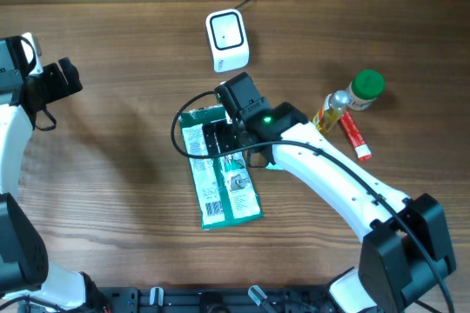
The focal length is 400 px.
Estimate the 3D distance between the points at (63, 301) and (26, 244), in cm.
20.8
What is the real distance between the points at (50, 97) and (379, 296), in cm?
63.0
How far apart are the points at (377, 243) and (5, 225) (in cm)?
39.5
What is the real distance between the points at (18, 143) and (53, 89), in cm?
23.6
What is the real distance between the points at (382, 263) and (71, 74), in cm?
61.8
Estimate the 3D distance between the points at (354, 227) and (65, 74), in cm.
58.0
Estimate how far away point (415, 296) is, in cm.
44.4
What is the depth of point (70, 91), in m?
0.77
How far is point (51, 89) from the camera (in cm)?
74.5
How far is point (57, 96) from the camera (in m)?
0.76
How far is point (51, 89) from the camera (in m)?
0.74
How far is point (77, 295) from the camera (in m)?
0.66
